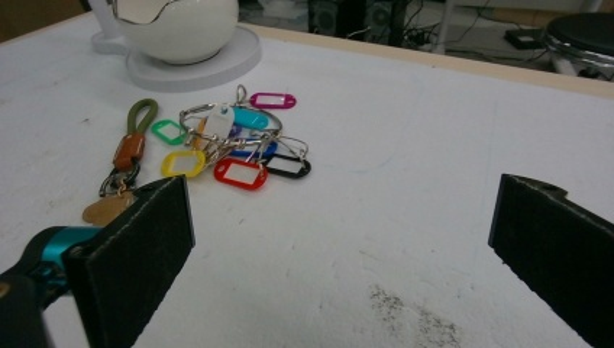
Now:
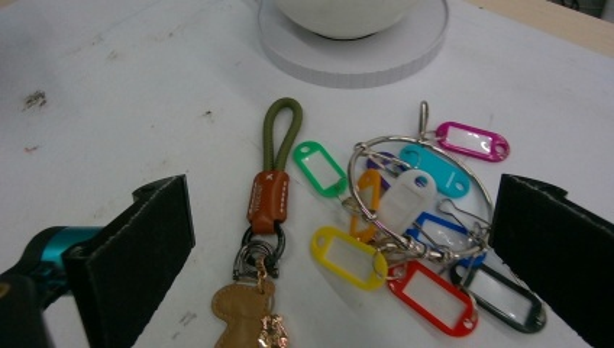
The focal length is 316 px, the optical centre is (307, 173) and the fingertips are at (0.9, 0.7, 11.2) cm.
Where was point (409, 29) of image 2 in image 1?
[233, 52]
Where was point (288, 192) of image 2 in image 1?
[145, 145]
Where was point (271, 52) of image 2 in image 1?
[136, 79]
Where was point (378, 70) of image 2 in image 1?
[210, 74]
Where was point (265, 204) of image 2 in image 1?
[126, 151]
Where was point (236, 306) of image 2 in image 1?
[102, 210]
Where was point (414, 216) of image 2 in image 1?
[226, 132]
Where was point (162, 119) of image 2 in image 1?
[46, 129]
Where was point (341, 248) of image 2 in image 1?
[179, 161]
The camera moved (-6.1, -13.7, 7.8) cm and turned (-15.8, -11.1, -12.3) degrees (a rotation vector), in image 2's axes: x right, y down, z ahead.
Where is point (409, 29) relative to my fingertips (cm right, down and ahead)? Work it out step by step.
In image 1: (233, 52)
Lens distortion: small
Corrected for the turn = (233, 52) rotated by (15.8, 11.1, 12.3) degrees = (330, -68)
Parallax in y = -68 - 29 = -97 px
Pixels from centre = -68 - 173 = -241 px
Depth = (focal length · move down - pixels from centre · move ahead) / parallax = (316 · (-13.7) - (-241) · 7.8) / (-97) = (-4329.2 - (-1879.8)) / (-97) = -2449.4 / (-97) = 25.3 cm
Right of the camera = (x - centre x) · depth / focal length = (409 - 307) · 25.3 / 316 = 8.2 cm
Down from the camera = (y - centre y) · depth / focal length = (29 - 173) · 25.3 / 316 = -11.5 cm
From the fingertips = (right, down, depth) - fingertips = (8.2, -11.5, 25.3) - (0.9, 0.7, 11.2) = (7.3, -12.2, 14.1) cm
Between the fingers? no
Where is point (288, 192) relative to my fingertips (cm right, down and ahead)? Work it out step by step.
In image 1: (145, 145)
Lens distortion: small
Corrected for the turn = (145, 145) rotated by (15.8, 11.1, 12.3) degrees = (226, 30)
Parallax in y = 30 - 192 = -162 px
Pixels from centre = 30 - 173 = -143 px
Depth = (focal length · move down - pixels from centre · move ahead) / parallax = (316 · (-13.7) - (-143) · 7.8) / (-162) = (-4329.2 - (-1115.4)) / (-162) = -3213.8 / (-162) = 19.8 cm
Right of the camera = (x - centre x) · depth / focal length = (288 - 307) · 19.8 / 316 = -1.2 cm
Down from the camera = (y - centre y) · depth / focal length = (192 - 173) · 19.8 / 316 = 1.2 cm
From the fingertips = (right, down, depth) - fingertips = (-1.2, 1.2, 19.8) - (0.9, 0.7, 11.2) = (-2.1, 0.5, 8.6) cm
Between the fingers? no
